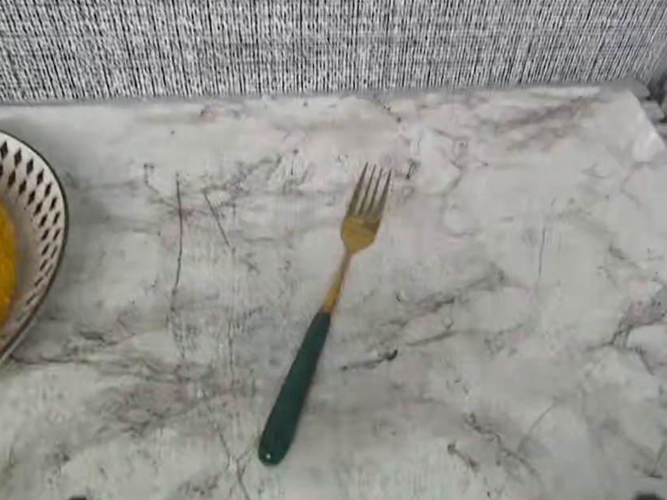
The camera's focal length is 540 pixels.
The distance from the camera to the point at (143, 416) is 11.7 inches.
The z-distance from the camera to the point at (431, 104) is 17.6 inches.
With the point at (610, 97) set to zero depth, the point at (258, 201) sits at -3.1 inches.
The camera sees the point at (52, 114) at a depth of 16.6 inches.
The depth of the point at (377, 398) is 12.1 inches.
